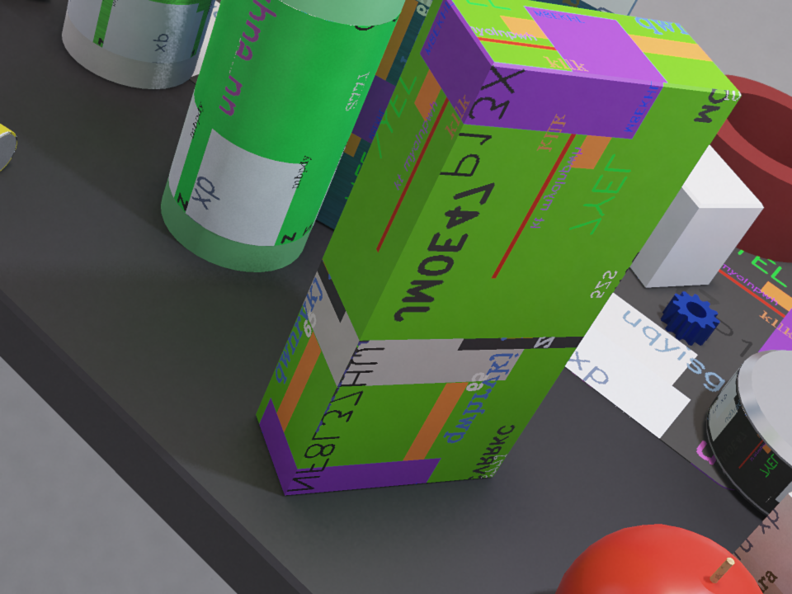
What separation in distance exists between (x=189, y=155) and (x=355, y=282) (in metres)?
0.136

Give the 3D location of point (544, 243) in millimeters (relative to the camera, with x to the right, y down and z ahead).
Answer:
(45, -16, 359)

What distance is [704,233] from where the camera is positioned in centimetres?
57.1

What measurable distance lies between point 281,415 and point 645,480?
164mm

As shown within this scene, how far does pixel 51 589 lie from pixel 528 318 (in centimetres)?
104.6

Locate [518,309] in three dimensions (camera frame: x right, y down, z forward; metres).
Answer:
(0.040, 0.004, 0.379)

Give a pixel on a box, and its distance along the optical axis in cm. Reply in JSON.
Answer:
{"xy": [484, 238], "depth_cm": 34.6}

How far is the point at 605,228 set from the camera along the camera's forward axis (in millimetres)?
364

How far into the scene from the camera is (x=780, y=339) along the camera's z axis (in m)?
0.598

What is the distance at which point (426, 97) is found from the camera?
0.326m

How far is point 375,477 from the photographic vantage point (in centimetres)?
42.2

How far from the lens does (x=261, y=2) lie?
1.361 ft

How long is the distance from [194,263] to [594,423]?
0.181m

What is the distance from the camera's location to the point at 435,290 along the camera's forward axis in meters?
0.356

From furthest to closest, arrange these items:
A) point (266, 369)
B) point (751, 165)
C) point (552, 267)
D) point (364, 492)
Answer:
point (751, 165)
point (266, 369)
point (364, 492)
point (552, 267)

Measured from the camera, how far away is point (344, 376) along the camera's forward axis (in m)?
0.371

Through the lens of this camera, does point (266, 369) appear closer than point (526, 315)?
No

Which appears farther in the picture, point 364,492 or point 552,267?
point 364,492
